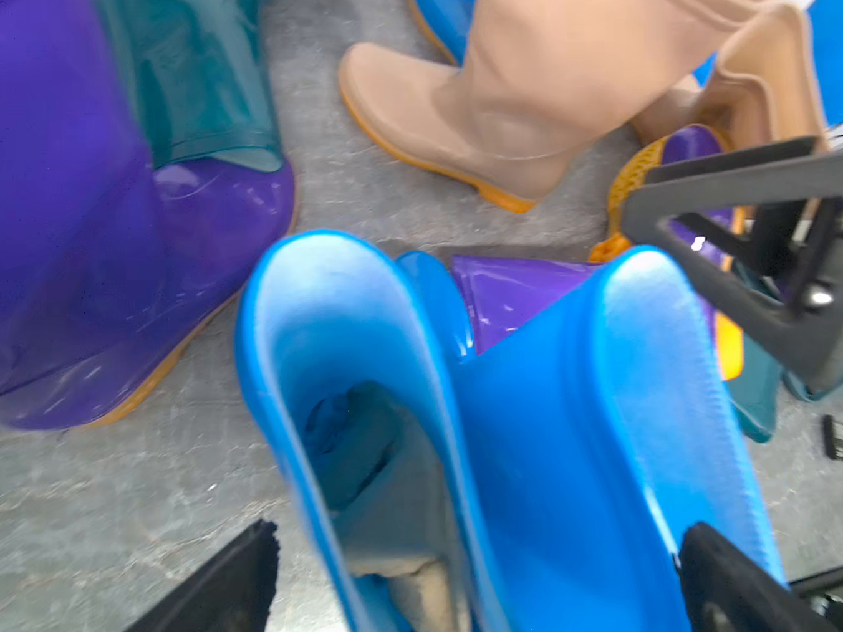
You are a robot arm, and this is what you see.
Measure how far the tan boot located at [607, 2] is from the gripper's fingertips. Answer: ~276 mm
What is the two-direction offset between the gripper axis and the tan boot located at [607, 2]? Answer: 76 mm to the right; 124 mm up
